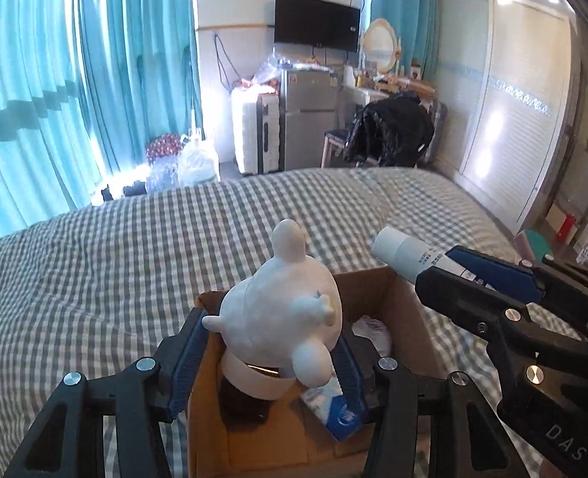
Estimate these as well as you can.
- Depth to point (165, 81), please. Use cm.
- 160.5 centimeters.
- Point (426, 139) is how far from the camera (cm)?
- 112.7 centimeters.
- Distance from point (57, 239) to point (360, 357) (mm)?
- 585 millimeters.
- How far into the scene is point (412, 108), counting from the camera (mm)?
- 1104 millimeters.
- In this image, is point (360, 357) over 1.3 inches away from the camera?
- Yes.
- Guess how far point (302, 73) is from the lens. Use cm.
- 152.3 centimeters.
